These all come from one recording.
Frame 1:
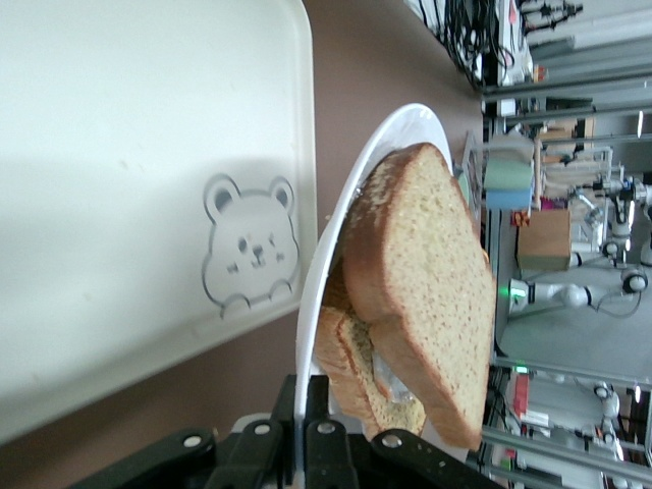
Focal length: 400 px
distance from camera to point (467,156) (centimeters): 98.1
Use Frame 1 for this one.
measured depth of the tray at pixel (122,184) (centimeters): 21.1
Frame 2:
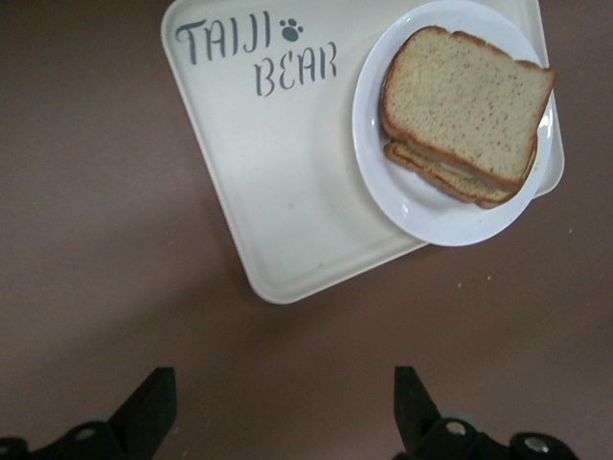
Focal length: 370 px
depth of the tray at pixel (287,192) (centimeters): 33.5
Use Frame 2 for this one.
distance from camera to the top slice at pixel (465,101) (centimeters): 31.4
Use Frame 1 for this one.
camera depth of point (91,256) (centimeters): 19.8
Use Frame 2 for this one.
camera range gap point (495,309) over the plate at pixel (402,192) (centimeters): 7.4
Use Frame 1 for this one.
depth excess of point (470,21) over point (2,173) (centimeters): 72.6
